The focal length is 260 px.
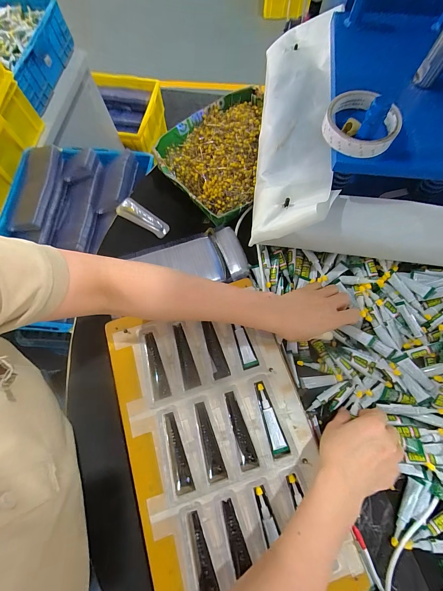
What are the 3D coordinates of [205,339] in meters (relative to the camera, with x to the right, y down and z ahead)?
(-0.023, 0.063, 0.376)

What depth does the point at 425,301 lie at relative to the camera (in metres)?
0.40

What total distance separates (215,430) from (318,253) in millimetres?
316

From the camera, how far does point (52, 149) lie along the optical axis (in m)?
0.70

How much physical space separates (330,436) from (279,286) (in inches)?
8.46

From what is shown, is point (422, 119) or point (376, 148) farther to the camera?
point (422, 119)

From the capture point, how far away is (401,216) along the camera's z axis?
1.251 feet

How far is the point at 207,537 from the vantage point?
30.6cm

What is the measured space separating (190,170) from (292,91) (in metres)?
0.23

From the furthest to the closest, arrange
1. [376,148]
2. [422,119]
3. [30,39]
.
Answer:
[30,39] > [422,119] > [376,148]

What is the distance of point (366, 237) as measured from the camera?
403 millimetres

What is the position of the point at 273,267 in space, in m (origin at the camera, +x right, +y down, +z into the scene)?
(0.085, -0.045, 0.431)

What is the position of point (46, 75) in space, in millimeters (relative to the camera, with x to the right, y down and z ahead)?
(-544, -685, 822)

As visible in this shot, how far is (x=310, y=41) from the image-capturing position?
0.48m

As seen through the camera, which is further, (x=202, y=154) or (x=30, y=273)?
(x=202, y=154)

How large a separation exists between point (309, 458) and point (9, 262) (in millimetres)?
374

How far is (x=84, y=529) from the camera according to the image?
292mm

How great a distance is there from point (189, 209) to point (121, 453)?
398 mm

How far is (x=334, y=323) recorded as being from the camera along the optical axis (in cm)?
34.9

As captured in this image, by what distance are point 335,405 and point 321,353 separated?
0.236 ft

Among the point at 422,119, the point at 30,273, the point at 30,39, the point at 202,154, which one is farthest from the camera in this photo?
the point at 30,39

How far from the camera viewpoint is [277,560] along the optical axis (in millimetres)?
239

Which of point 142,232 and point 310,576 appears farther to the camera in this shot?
point 142,232
